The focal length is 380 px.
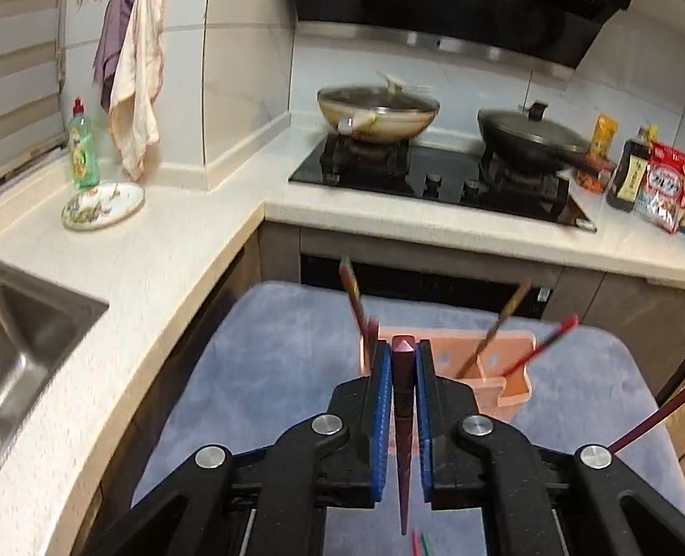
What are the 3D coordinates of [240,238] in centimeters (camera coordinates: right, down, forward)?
(-19.2, -7.0, 69.4)

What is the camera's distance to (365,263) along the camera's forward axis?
2.749 ft

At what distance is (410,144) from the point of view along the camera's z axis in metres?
1.177

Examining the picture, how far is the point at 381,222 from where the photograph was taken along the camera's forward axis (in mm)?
758

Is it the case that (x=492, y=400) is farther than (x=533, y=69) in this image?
No

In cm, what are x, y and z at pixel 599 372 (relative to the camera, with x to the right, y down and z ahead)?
(41.2, 16.5, 51.0)

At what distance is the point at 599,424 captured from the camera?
42.9 cm

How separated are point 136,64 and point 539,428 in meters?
0.959

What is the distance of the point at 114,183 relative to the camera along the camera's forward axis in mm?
782

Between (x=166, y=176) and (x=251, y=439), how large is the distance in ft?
2.062

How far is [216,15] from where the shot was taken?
614 mm

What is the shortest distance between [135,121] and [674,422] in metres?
2.046

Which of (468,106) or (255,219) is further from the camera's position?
(468,106)

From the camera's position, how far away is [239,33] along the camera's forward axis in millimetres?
735

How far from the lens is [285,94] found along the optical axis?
116.1cm

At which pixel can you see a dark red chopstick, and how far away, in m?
(403, 407), 0.119 m

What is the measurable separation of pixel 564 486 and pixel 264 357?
488 millimetres

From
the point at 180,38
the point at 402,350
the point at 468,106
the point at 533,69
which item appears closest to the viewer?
the point at 402,350

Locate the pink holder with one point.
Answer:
(516,381)
